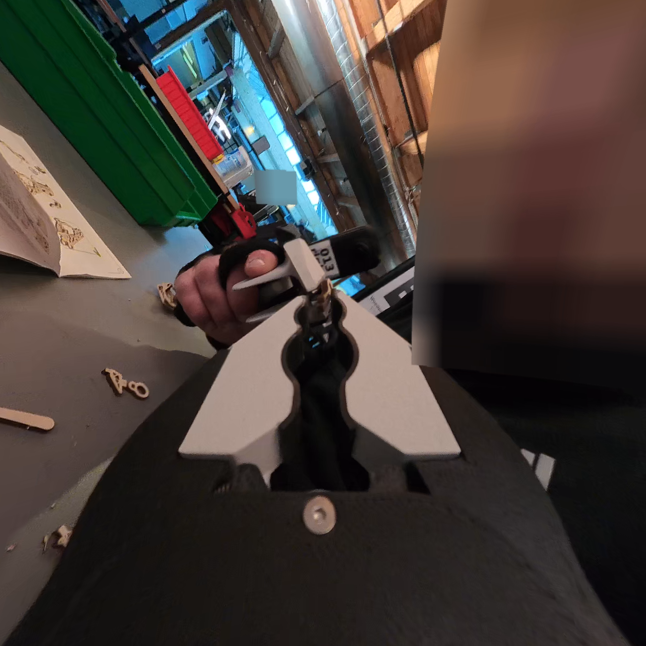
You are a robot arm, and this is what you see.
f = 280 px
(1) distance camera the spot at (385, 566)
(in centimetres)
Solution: It's roughly 4.3 cm from the lens.
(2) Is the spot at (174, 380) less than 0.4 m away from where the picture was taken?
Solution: yep
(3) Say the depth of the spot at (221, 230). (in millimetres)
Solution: Roughly 2206 mm from the viewpoint.
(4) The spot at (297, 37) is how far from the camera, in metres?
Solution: About 3.459 m from the camera.
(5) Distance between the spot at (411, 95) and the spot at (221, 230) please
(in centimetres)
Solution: Looks like 326.6 cm.
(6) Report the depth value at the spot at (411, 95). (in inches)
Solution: It's 142.0 in away.
